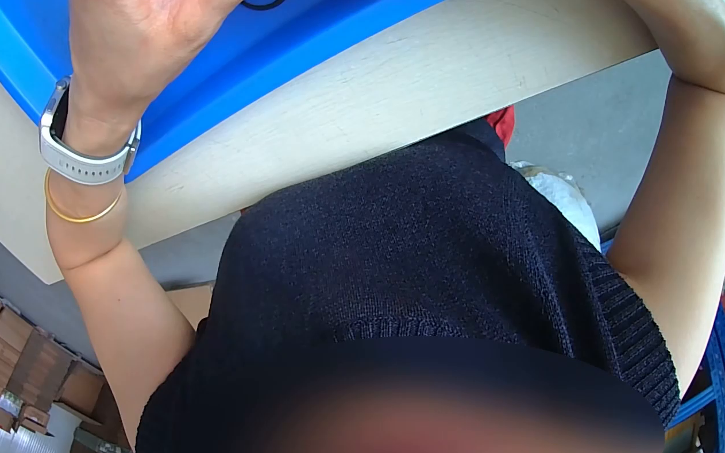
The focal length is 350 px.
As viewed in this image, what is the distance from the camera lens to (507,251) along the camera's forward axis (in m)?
0.172

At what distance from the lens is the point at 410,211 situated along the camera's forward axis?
0.210m

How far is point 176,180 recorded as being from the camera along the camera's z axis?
0.883ft

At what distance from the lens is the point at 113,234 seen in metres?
0.247

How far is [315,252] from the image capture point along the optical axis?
0.211m

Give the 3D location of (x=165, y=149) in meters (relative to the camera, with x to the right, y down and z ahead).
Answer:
(-0.131, -0.051, 0.206)

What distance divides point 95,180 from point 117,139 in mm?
38

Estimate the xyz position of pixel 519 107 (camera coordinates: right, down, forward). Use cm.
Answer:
(51.2, -35.0, 99.2)

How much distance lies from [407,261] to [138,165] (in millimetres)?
196

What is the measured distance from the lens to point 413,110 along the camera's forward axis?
0.224 metres

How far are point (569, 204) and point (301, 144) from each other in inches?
41.97

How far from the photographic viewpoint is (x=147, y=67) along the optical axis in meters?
0.107

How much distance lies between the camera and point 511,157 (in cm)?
109.8

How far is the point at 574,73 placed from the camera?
19.7cm

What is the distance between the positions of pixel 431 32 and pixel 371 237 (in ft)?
0.423

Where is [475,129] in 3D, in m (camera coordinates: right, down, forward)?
(0.132, -0.105, 0.374)
